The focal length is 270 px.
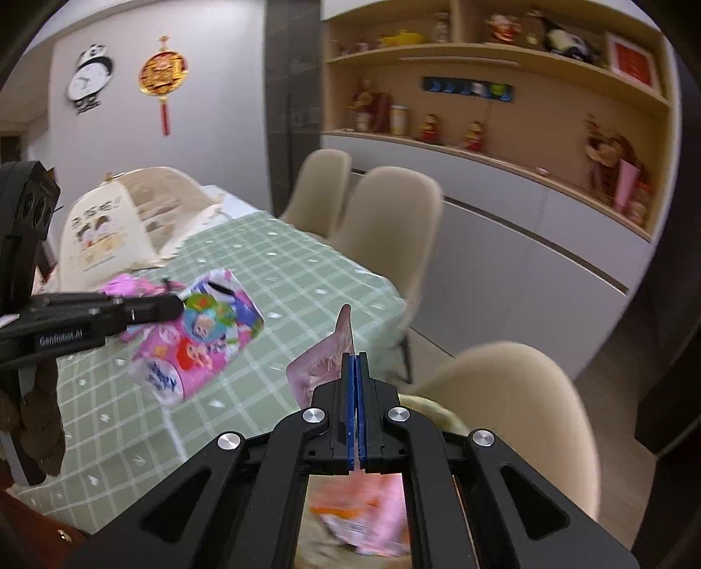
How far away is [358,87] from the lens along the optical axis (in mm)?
1308

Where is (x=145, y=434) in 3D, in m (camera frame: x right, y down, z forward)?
(-0.267, 0.182, 0.239)

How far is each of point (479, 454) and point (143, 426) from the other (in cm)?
38.8

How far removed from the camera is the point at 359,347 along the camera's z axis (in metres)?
0.386

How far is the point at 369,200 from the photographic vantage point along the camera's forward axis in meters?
0.942

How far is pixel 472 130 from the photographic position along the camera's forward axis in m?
0.964

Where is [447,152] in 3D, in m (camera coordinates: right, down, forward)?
(0.376, -0.556, 0.902)

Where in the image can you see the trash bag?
(420, 404)

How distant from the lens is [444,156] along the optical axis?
0.921 metres

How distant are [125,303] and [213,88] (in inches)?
87.73

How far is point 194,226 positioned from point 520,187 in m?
1.073

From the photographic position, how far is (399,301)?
496mm

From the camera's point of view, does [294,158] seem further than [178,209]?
Yes

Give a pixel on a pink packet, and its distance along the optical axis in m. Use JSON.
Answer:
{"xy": [326, 358], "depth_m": 0.165}

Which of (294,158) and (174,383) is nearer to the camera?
(174,383)

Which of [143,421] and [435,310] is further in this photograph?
[435,310]

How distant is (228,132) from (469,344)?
2.229m

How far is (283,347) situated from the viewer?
379 mm

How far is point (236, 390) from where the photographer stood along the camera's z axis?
12.46 inches
